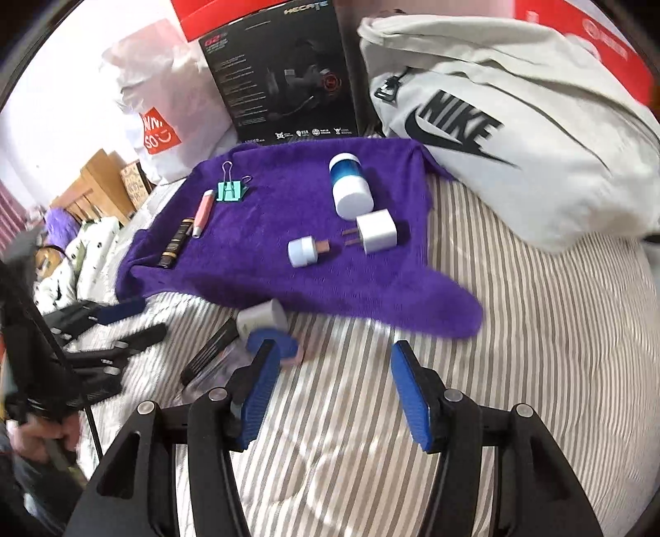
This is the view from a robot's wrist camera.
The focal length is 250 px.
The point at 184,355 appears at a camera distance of 20.7 cm.
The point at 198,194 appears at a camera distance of 32.3 cm.
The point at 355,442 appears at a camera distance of 14.7 cm.
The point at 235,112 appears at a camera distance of 32.6 cm.
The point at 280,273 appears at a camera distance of 22.7 cm.
